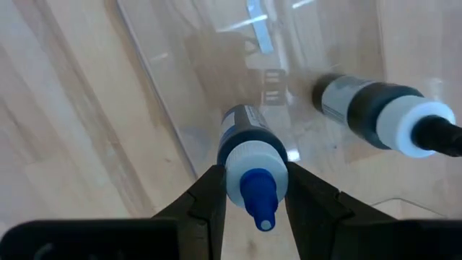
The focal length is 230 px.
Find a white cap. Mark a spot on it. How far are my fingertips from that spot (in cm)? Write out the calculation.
Where the fingertips would meet: at (254, 171), depth ≈ 10.9 cm
White cap: at (411, 107), depth ≈ 10.0 cm
Ahead = object depth - fingertip depth = 10.0 - 10.9 = -0.9 cm
Right of the fingertips ≈ 6.8 cm
Down from the fingertips ≈ -2.9 cm
Total distance = sqrt(ahead^2 + right^2 + down^2) = sqrt((-0.9)^2 + 6.8^2 + (-2.9)^2) = 7.4 cm
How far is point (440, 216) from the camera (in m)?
0.232
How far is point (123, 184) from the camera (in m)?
0.202
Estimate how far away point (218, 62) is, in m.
0.172
